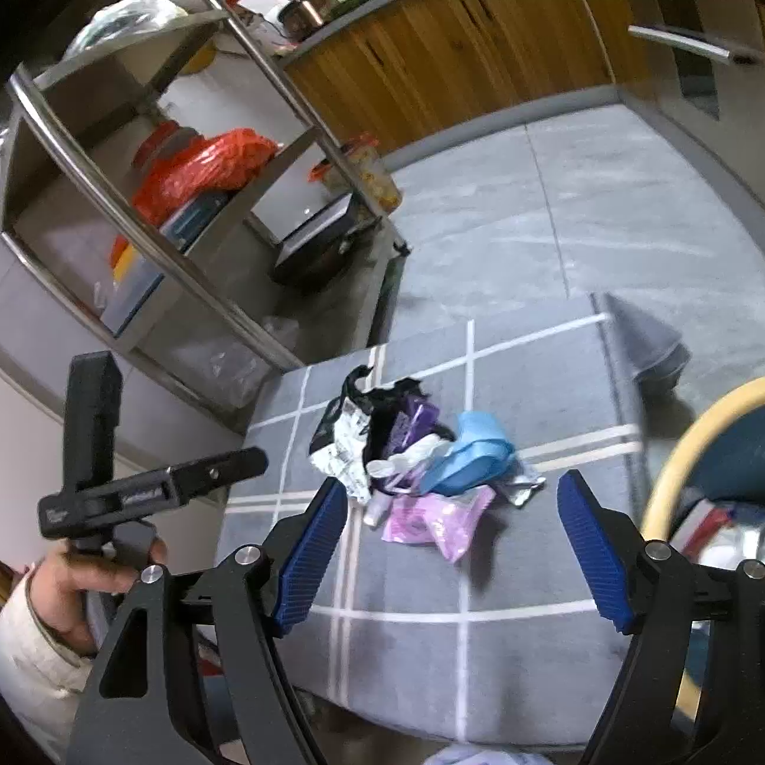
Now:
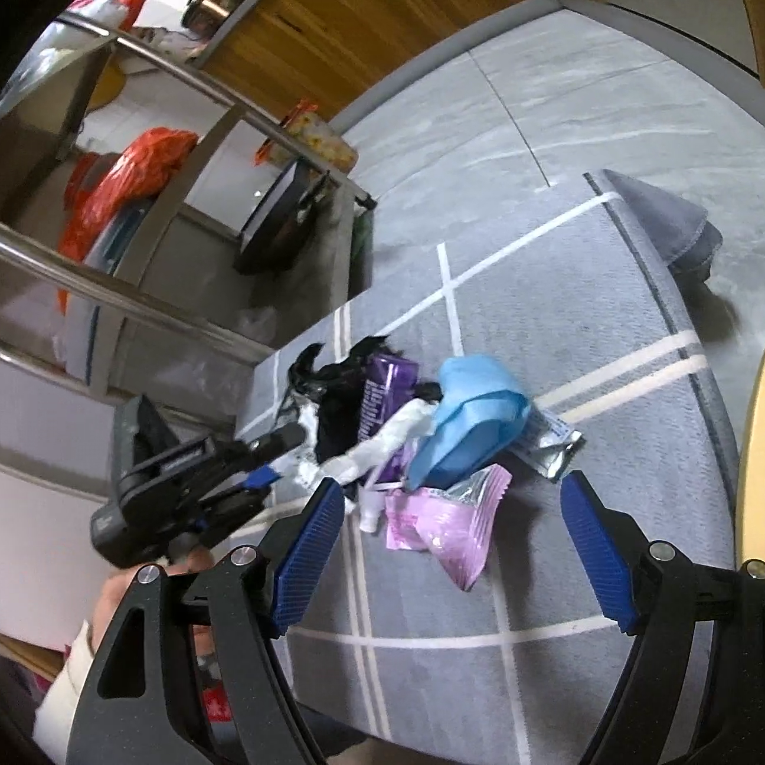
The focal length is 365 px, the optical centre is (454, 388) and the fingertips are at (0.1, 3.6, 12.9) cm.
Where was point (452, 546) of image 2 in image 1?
[448, 533]
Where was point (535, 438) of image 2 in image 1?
[512, 476]
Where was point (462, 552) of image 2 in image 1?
[453, 538]
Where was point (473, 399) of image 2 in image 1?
[481, 440]
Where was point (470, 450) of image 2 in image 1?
[468, 475]
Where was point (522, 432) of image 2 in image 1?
[504, 470]
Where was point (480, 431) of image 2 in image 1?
[479, 463]
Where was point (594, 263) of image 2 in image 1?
[579, 365]
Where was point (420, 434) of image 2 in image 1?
[439, 455]
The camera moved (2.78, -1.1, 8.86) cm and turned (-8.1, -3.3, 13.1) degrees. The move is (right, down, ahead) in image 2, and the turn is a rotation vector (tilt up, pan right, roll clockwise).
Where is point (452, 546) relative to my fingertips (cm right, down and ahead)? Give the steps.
Match in image 1: (448, 533)
Lens distortion: small
With the camera's turn undone = (448, 533) rotated by (8.1, 3.3, -13.1) degrees = (495, 472)
Shift in y = 472 - 546 = -74 px
Pixels from centre = 472 - 388 = 84 px
Depth = (focal length * move down - pixels from centre * move ahead) / shift = (365 * (-1.1) - 84 * 8.86) / (-74) = (-401.5 - 744.24) / (-74) = -1145.74 / (-74) = 15.5 cm
Right of the camera: about -0.1 cm
Down from the camera: about 7.2 cm
Offset = (right, down, depth) - fingertips = (-0.1, 7.2, 15.5) - (0.1, 3.6, 12.9) = (-0.2, 3.6, 2.6) cm
Is that point where the fingertips would close? no
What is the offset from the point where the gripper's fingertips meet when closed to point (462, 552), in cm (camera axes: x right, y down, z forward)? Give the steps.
Match in image 1: (453, 538)
Lens distortion: small
With the camera's turn undone = (453, 538) rotated by (8.1, 3.3, -13.1) degrees = (500, 476)
Shift in y = 476 - 552 = -76 px
Pixels from centre = 476 - 388 = 88 px
Depth = (focal length * move down - pixels from centre * move ahead) / shift = (365 * (-1.1) - 88 * 8.86) / (-76) = (-401.5 - 779.68) / (-76) = -1181.18 / (-76) = 15.5 cm
Right of the camera: about 0.4 cm
Down from the camera: about 7.5 cm
Offset = (right, down, depth) - fingertips = (0.4, 7.5, 15.5) - (0.1, 3.6, 12.9) = (0.3, 3.9, 2.6) cm
Is that point where the fingertips would close? no
